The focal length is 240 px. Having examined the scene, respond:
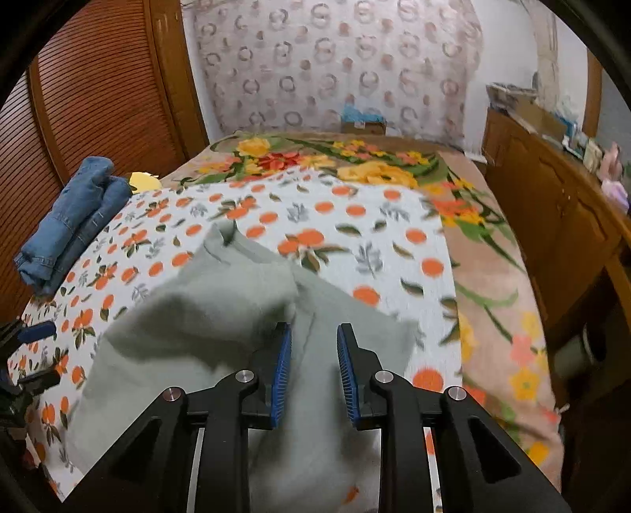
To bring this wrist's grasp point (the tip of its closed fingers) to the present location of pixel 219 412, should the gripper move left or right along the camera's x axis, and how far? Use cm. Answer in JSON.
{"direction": "left", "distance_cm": 2.8}

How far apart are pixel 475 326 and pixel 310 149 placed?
1002mm

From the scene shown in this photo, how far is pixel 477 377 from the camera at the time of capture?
335 mm

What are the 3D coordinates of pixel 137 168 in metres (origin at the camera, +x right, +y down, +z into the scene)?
(-0.796, -0.458, 0.826)

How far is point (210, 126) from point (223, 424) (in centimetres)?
235.4

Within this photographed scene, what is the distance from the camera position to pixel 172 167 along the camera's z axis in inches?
40.92

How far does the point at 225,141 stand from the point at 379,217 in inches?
50.44

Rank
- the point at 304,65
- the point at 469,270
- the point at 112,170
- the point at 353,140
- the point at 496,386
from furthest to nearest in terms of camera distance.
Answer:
the point at 304,65 > the point at 353,140 > the point at 112,170 > the point at 469,270 > the point at 496,386

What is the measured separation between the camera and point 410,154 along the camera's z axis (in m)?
0.991

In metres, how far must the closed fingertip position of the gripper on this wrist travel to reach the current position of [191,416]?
0.080

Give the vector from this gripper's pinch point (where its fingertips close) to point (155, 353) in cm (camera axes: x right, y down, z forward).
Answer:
(-10.5, 1.8, 0.1)

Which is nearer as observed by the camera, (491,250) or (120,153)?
(491,250)

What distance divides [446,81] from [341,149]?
122.0cm

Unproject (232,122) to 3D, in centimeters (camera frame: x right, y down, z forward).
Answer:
(-70.9, -129.7, 178.5)

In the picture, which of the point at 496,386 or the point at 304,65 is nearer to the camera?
the point at 496,386

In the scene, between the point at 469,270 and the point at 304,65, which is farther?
the point at 304,65

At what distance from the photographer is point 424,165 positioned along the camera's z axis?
2.997 ft

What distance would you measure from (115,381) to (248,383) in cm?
12.8

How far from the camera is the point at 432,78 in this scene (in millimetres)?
1238

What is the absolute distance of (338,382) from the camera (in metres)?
0.130

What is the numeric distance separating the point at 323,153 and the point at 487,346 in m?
0.981

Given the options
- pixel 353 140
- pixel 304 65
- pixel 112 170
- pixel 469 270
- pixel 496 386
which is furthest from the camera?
pixel 304 65

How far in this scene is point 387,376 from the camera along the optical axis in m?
0.076

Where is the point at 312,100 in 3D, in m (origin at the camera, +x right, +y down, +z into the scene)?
(-0.007, -1.322, 1.578)

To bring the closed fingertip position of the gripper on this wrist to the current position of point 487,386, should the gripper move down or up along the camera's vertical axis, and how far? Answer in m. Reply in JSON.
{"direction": "down", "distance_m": 0.171}

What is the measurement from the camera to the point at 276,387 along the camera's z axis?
0.073m

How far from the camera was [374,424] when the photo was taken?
0.064 m
